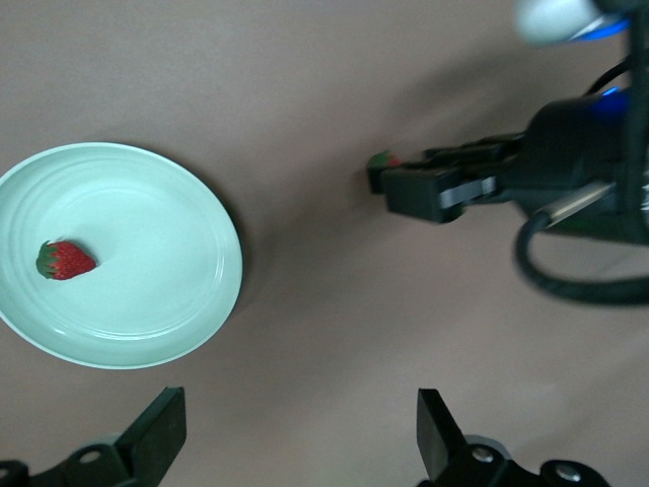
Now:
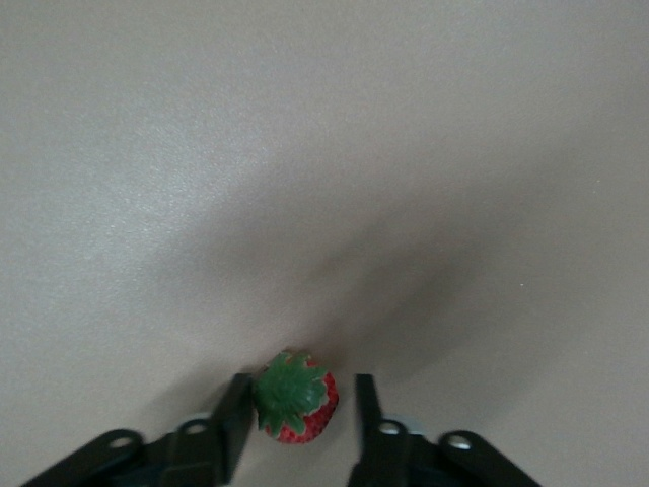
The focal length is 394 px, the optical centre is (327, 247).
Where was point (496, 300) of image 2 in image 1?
[489, 131]
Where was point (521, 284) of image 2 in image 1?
[501, 125]
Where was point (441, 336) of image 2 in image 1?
[462, 144]
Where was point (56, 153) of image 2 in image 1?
[316, 28]
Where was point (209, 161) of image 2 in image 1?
[379, 43]
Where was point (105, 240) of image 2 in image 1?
[330, 74]
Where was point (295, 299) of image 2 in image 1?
[404, 115]
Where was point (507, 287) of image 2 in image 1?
[495, 125]
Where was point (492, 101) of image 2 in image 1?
[507, 31]
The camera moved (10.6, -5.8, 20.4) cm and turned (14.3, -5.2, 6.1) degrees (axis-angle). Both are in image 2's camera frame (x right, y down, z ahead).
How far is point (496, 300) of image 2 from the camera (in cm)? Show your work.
Match in image 1: (489, 131)
Lens distortion: small
Without the rotation = (489, 131) rotated by (-14.3, 5.2, -6.1) degrees = (516, 212)
Parallax in y = 212 - 300 = -88 px
Pixels from centre = 212 - 247 = -35 px
Depth = (focal length * move down - pixels from centre * move ahead) / parallax = (394 * (-5.8) - (-35) * 20.4) / (-88) = (-2285.2 - (-714)) / (-88) = -1571.2 / (-88) = 17.9 cm
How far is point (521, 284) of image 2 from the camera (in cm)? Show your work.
Match in image 1: (501, 125)
Lens distortion: small
Without the rotation = (501, 125) rotated by (-14.3, 5.2, -6.1) degrees = (527, 205)
Parallax in y = 205 - 284 = -79 px
Pixels from centre = 205 - 247 = -42 px
Depth = (focal length * move down - pixels from centre * move ahead) / parallax = (394 * (-5.8) - (-42) * 20.4) / (-79) = (-2285.2 - (-856.8)) / (-79) = -1428.4 / (-79) = 18.1 cm
